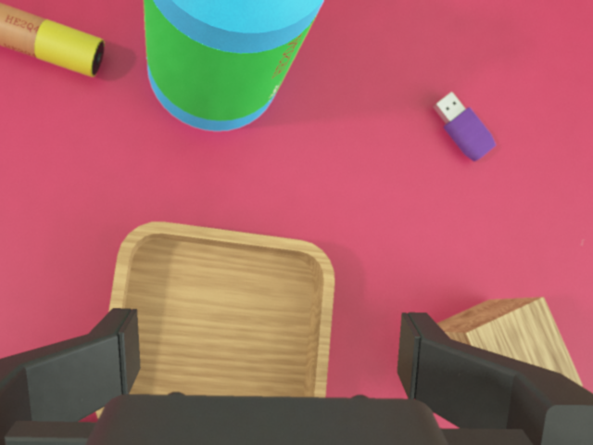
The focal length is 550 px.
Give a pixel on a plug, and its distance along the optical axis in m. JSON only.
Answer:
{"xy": [464, 128], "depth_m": 0.296}

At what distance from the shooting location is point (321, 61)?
0.292 metres

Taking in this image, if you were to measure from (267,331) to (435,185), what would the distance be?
0.118 metres

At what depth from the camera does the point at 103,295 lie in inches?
9.71

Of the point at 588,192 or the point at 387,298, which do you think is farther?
the point at 588,192

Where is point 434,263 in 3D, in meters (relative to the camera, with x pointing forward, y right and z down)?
(0.289, 0.071, 0.021)

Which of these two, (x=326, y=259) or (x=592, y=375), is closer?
(x=326, y=259)

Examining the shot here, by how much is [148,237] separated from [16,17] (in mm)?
116

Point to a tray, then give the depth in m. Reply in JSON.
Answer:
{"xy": [226, 311], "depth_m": 0.256}

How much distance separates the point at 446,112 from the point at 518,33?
0.075 m

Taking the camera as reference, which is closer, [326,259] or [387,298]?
[326,259]

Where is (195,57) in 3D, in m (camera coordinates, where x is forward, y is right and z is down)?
(0.200, -0.037, -0.061)

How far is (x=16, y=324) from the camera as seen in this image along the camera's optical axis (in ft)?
0.774

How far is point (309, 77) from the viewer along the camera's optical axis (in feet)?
0.949

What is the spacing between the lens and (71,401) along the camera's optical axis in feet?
0.428

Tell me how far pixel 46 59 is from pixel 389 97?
0.570ft

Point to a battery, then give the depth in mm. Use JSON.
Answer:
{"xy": [28, 34], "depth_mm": 241}

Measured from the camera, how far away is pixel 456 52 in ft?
1.028

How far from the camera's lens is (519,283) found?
11.76 inches

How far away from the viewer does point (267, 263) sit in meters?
0.265
